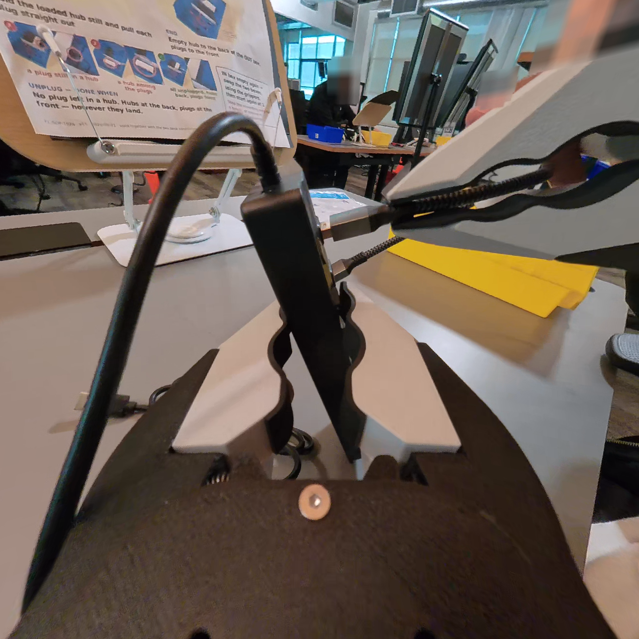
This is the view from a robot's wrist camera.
checking depth order, the yellow bin at (484, 273) or the black USB hub at (294, 263) nearer the camera?
the black USB hub

Range to the grey table at (104, 311)? Use cm.
approx. 28.4 cm

What's the straight distance from the yellow bin at (484, 273) over to the grey table at (104, 311)? Use cm.
approx. 49.1 cm

What depth does the camera see the spot at pixel (559, 179) at? Use cm.
approx. 13.5 cm

Using depth, how far is the black USB hub at (294, 263) from the stand at (193, 151)? Use cm.
approx. 4.4 cm

